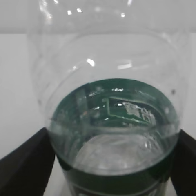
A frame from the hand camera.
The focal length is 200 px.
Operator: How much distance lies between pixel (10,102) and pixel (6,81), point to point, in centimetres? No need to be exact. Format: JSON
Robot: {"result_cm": 5}
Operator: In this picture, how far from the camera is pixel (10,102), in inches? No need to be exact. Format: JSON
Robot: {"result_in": 9}
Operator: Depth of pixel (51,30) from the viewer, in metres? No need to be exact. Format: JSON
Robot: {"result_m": 0.39}
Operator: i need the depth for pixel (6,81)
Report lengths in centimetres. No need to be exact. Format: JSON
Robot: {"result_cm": 27}
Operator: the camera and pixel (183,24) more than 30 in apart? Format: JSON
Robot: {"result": false}
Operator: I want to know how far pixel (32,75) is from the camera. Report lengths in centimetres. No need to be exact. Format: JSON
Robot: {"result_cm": 28}
